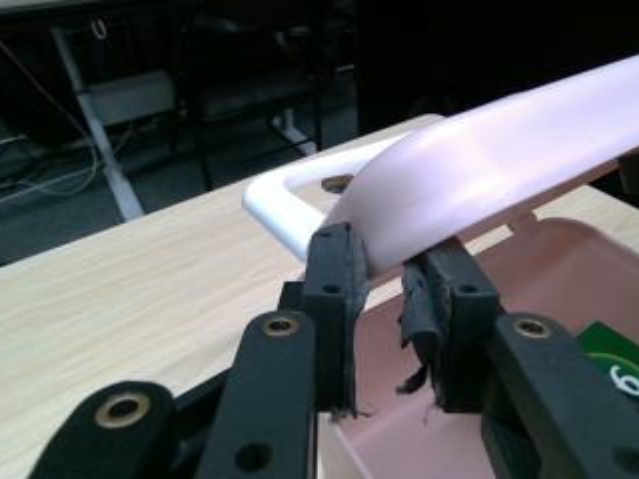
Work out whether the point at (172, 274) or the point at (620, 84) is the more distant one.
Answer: That would be the point at (172, 274).
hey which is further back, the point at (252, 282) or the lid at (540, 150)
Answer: The point at (252, 282) is further away.
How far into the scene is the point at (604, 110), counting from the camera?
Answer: 102 mm from the camera.
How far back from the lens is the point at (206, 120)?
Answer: It's 1245 mm away.
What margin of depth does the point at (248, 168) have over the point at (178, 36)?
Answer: Something like 659 mm.
